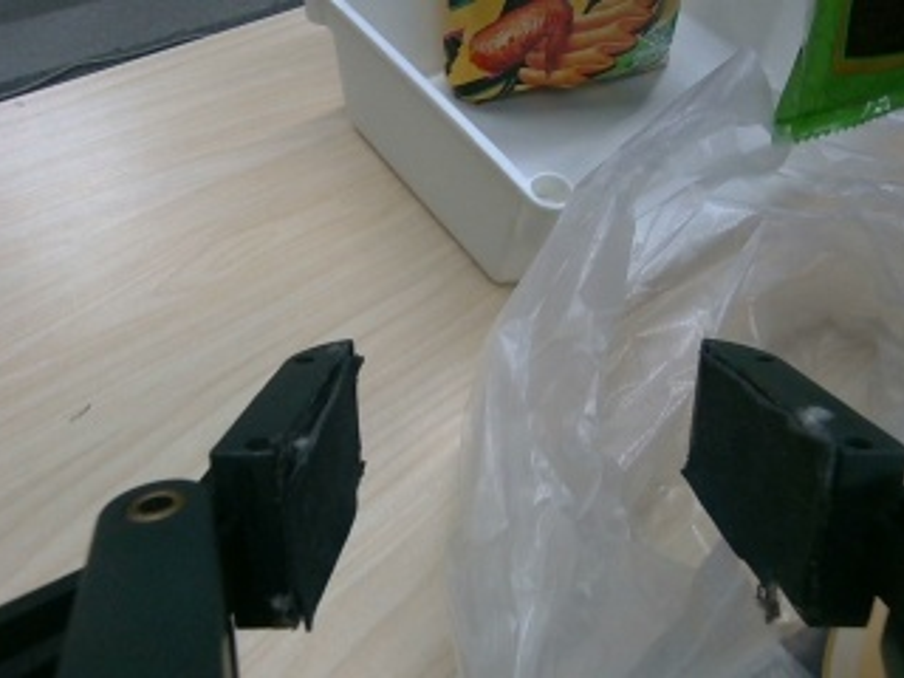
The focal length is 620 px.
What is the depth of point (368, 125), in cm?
33.0
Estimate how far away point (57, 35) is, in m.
1.392
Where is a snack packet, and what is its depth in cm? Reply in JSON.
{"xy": [521, 43], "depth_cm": 32.8}
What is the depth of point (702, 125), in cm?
20.7
